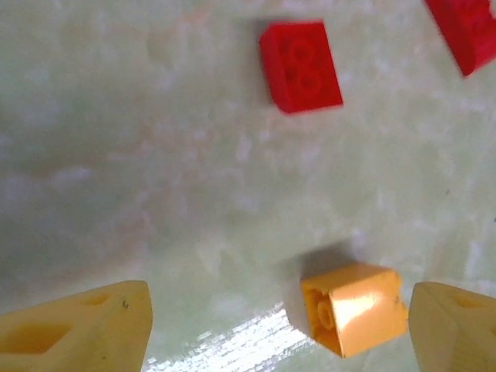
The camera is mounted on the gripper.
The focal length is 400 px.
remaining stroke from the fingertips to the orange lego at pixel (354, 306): 6 cm.
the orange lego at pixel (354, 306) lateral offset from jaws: Right by 3 cm.
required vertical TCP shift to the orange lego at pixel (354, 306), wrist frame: Down by 8 cm.
